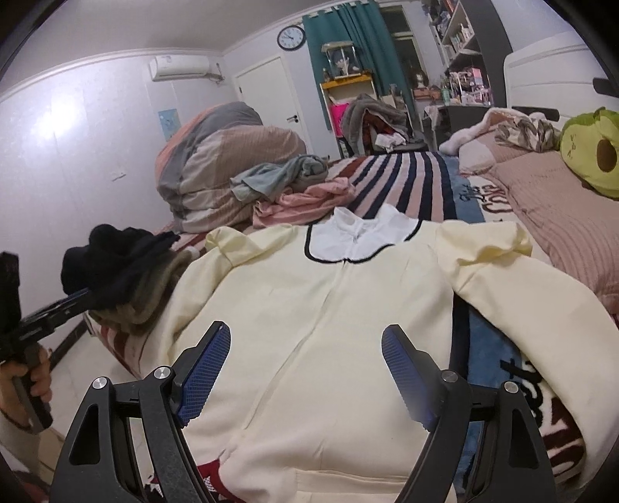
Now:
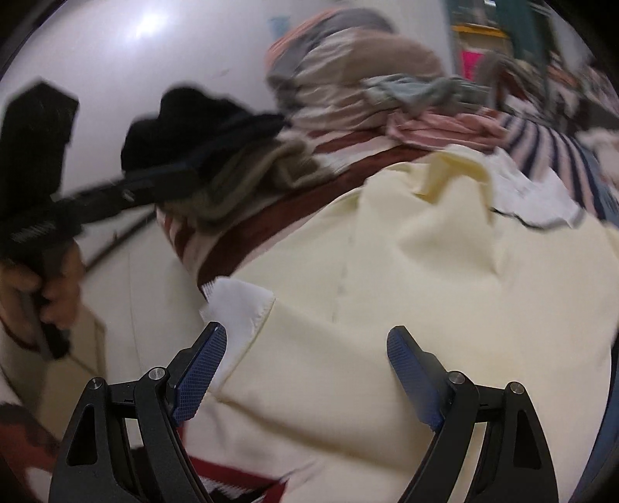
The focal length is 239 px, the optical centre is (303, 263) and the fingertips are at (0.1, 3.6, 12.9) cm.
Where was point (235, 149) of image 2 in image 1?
[145, 270]
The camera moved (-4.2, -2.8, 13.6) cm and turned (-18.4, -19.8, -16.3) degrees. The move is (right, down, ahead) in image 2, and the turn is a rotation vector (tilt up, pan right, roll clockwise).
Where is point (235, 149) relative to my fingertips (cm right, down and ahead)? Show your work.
Match in image 1: (145, 270)
Lens distortion: too large to triangulate
Depth: about 26.4 cm
Right of the camera: about -8.4 cm
Down from the camera: about -14.2 cm
Offset = (right, down, depth) - fingertips = (-8.4, -14.2, 26.4) - (0.1, 3.6, 12.9) = (-8.5, -17.8, 13.5) cm
Between the fingers? no
